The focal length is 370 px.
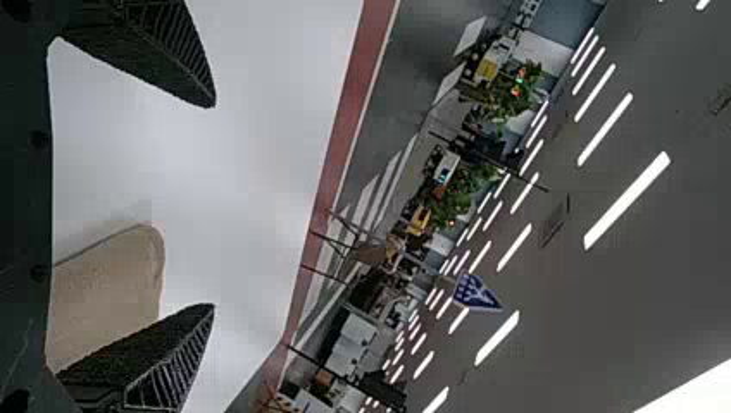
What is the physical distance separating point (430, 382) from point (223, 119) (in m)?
7.819

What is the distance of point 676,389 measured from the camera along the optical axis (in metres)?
2.150

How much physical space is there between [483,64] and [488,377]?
233.05 inches

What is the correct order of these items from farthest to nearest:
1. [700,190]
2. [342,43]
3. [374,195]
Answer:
[374,195], [700,190], [342,43]

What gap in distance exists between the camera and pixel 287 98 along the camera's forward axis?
0.479m

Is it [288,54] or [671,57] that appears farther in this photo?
[671,57]

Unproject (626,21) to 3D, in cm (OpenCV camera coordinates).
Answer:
(546.5, -385.4, 773.9)

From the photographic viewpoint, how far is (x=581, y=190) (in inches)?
209.35

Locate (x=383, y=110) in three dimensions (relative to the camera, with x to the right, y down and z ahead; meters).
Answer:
(0.192, -1.015, 4.029)

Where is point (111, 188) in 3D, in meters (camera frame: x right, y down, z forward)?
(-0.205, -0.013, 0.298)

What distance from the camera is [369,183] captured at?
5018mm

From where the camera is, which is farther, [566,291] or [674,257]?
[566,291]

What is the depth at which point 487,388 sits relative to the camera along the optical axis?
5.033m

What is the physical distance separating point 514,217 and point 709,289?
18.543ft

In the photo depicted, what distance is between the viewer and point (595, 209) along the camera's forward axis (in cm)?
456.8

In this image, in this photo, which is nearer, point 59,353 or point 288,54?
point 59,353

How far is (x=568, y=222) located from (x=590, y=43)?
6809 mm

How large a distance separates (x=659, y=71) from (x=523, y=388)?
4.426 meters

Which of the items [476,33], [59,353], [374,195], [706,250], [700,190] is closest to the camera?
[59,353]

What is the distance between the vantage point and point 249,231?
569mm

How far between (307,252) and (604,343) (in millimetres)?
2873

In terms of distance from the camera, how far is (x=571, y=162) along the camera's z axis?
638.5 cm

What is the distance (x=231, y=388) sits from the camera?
906mm
